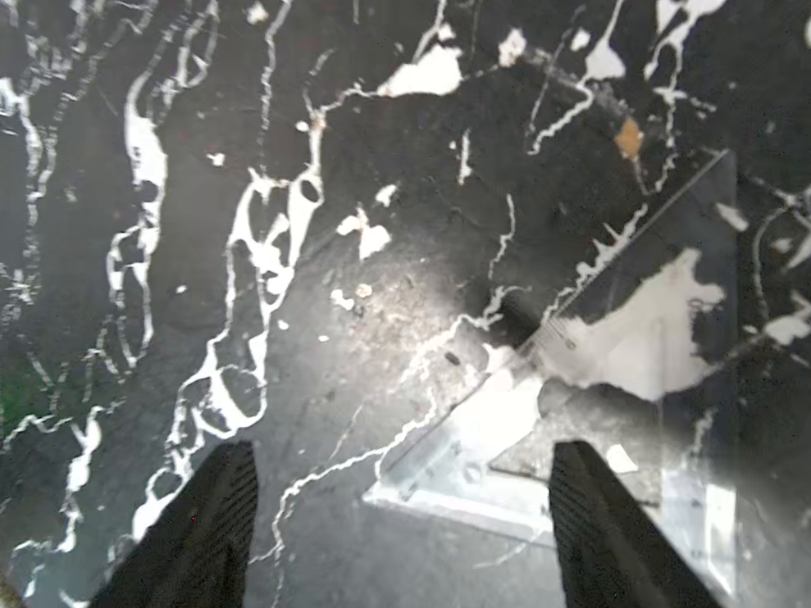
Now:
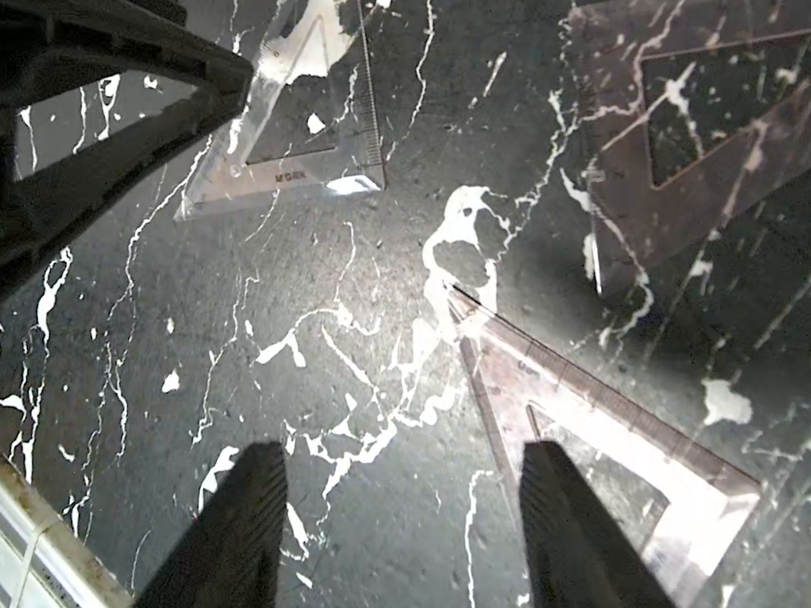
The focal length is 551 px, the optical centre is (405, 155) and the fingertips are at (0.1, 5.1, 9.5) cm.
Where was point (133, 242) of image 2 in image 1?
[289, 495]
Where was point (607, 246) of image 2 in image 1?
out of view
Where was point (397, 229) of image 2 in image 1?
out of view
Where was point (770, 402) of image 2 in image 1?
out of view
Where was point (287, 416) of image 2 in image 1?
out of view
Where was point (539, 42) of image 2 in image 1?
out of view
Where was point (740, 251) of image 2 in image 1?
out of view
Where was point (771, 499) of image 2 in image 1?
out of view
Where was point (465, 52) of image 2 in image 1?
out of view
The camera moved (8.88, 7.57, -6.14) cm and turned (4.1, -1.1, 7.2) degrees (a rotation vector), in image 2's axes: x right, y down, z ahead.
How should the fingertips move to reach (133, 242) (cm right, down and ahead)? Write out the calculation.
Match in image 1: (289, 495)
Lens distortion: small
Without the rotation = (289, 495) rotated by (-4.1, 1.1, -7.2) degrees = (343, 563)
Shift in y = 563 - 242 = 321 px
Pixels from centre = 563 - 155 = 408 px
Depth = (focal length · move down - pixels from centre · move ahead) / shift = (551 · 7.57 - 408 · (-6.14)) / 321 = (4171.07 - (-2505.12)) / 321 = 6676.19 / 321 = 20.8 cm
Right of the camera ≈ -10.3 cm
Down from the camera ≈ 3.1 cm
From the fingertips = (right, down, depth) - fingertips = (-10.3, 3.1, 20.8) - (0.1, 5.1, 9.5) = (-10.4, -2.0, 11.3) cm
Would the fingertips close on that exact spot? no
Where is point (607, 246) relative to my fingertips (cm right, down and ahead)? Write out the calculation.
Match in image 1: out of view, so can't triangulate
Depth by eye ≈ 14.3 cm
Right of the camera ≈ 5.3 cm
Down from the camera ≈ 2.2 cm
From the fingertips = (right, down, depth) - fingertips = (5.3, 2.2, 14.3) - (0.1, 5.1, 9.5) = (5.2, -2.9, 4.8) cm
Would the fingertips close on that exact spot? no
